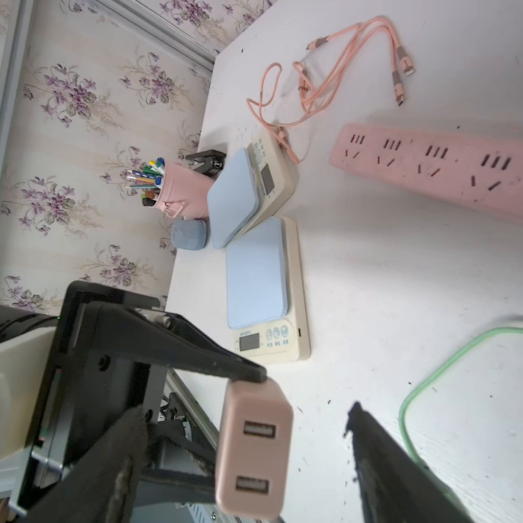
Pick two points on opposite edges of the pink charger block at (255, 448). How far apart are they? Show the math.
True size: about 2.7 cm
Edge pixels: (217, 444), (289, 452)
Size in the image = sqrt((289 - 217)^2 + (452 - 444)^2) = 72 px
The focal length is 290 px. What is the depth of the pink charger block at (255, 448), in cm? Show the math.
Distance from the camera = focal length * true size / size in the image = 290 * 2.7 / 72 = 10.9 cm
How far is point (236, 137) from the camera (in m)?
0.572
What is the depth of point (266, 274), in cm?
37.4
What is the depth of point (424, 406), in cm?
23.6
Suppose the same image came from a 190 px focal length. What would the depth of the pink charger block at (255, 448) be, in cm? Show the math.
Distance from the camera = focal length * true size / size in the image = 190 * 2.7 / 72 = 7.1 cm
